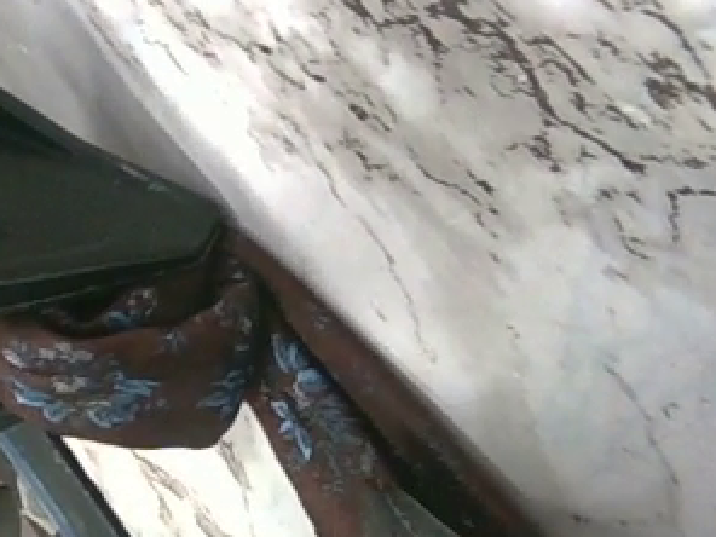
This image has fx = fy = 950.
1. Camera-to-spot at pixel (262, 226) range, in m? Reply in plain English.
That's 0.162 m.
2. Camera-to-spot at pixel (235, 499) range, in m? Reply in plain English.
That's 0.229 m.
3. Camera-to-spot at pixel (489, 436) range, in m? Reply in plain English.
That's 0.139 m.
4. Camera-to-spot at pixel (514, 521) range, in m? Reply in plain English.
That's 0.145 m.
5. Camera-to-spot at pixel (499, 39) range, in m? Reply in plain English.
That's 0.108 m.
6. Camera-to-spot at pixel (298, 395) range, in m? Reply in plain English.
That's 0.165 m.
